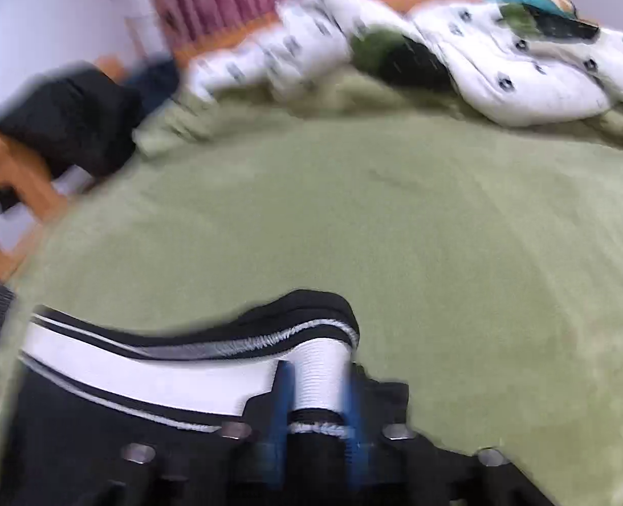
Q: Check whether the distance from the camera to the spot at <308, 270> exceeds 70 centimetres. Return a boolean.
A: False
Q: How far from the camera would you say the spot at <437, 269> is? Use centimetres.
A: 24.7 centimetres.
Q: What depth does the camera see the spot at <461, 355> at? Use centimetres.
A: 18.3 centimetres.
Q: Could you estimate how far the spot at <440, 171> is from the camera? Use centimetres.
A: 36.4 centimetres.
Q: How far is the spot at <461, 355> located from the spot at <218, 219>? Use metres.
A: 0.357 metres.
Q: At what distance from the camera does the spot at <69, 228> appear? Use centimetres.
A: 68.8 centimetres.
